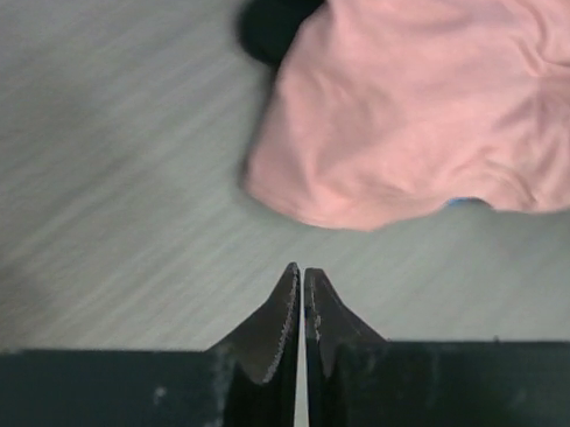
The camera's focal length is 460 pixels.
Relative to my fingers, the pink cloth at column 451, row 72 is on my right.
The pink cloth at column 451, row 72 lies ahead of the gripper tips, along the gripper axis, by 6 inches.
